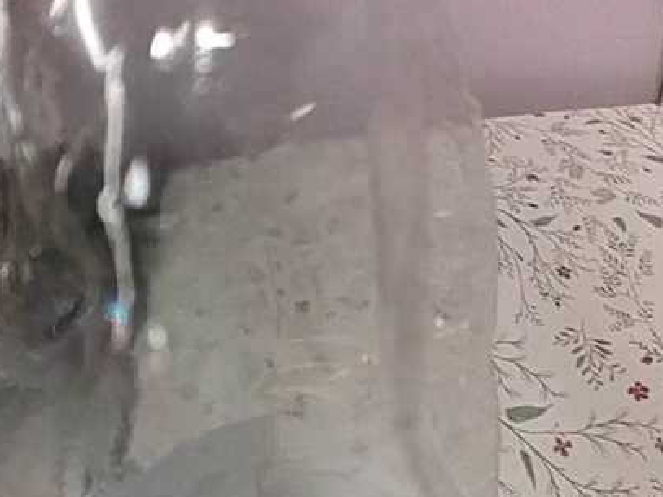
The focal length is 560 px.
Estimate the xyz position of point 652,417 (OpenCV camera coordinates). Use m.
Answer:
(0.231, 0.114, 0.339)

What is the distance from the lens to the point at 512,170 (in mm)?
567

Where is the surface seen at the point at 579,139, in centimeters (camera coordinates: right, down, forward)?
(29.1, -13.1, 60.5)

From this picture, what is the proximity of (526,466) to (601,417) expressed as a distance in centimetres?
6.9

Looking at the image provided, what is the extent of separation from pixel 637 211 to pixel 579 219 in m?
0.070

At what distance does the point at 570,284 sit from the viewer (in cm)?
44.0

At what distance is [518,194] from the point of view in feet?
1.757

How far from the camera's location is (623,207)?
507 mm

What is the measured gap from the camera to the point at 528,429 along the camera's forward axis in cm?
34.7

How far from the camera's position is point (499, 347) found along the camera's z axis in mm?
402

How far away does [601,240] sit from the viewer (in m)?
0.477

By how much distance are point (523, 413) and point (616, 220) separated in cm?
24.4

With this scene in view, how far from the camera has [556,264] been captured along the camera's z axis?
45.8 cm

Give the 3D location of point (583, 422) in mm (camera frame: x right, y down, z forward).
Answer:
(177, 116, 345)

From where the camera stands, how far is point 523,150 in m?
0.593

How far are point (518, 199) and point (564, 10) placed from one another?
0.295 meters

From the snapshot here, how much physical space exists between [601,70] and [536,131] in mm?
182

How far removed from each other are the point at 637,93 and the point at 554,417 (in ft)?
1.915
